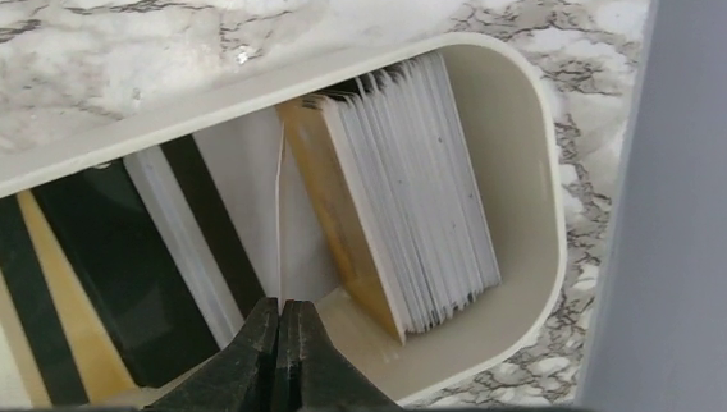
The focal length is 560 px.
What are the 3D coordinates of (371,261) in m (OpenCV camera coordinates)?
(0.002, 0.018, 0.181)

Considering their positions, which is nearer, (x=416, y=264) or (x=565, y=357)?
(x=416, y=264)

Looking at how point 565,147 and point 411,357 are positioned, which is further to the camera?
point 565,147

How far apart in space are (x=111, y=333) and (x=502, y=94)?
153 mm

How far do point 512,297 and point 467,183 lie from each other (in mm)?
42

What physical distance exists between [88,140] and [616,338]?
308mm

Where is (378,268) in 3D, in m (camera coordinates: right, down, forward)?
(0.004, 0.020, 0.180)

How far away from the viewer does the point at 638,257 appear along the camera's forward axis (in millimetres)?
320

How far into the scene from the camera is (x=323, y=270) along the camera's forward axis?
227 millimetres

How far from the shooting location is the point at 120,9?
185 mm

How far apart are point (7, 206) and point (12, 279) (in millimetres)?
27

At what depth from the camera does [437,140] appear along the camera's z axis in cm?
17.6

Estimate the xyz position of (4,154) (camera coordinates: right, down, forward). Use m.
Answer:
(-0.123, -0.018, 0.180)

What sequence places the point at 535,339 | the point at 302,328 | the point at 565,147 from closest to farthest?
the point at 302,328 < the point at 565,147 < the point at 535,339

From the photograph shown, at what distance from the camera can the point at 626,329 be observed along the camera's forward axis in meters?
0.334

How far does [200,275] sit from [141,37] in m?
0.085

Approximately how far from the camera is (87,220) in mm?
172

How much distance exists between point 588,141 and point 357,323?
0.489ft

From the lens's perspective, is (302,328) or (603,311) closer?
(302,328)

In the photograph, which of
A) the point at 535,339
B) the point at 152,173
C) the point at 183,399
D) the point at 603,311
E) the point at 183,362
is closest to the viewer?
the point at 183,399

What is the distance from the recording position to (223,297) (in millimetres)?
193

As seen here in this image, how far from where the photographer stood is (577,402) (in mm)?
322

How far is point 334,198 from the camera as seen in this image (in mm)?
189
